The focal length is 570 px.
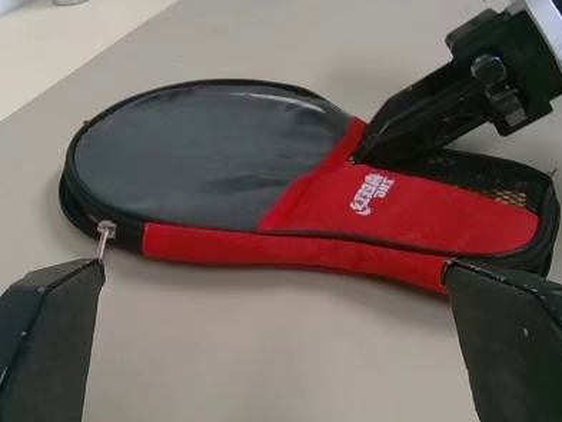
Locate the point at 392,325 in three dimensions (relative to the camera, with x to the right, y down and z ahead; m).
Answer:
(0.046, 0.048, 0.241)

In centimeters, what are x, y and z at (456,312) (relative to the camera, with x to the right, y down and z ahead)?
(3.1, 1.8, 10.3)

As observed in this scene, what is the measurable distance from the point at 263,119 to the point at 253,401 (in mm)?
201

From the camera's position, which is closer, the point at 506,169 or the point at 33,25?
the point at 506,169

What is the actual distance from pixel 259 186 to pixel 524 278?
224mm

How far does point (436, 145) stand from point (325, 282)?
104 mm

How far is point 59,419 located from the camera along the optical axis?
0.07 meters

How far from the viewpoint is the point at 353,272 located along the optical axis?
26.8 centimetres

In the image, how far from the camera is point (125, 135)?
351mm

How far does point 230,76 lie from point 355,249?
0.756 ft

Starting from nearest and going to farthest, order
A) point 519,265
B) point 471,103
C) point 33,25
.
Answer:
point 519,265
point 471,103
point 33,25

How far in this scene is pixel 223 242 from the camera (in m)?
0.26

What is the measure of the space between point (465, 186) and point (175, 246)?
5.76 inches

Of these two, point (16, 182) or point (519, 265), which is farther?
point (16, 182)

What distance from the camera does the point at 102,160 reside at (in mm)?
330

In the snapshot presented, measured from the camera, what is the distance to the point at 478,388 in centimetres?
9.3

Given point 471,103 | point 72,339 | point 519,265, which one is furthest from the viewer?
point 471,103

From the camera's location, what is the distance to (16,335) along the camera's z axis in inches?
2.53

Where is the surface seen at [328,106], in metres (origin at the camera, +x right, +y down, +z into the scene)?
(0.029, -0.065, 0.363)

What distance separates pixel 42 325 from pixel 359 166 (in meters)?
0.24

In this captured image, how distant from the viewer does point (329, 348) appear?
23.2 cm

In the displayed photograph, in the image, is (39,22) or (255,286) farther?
(39,22)

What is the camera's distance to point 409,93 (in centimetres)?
31.8
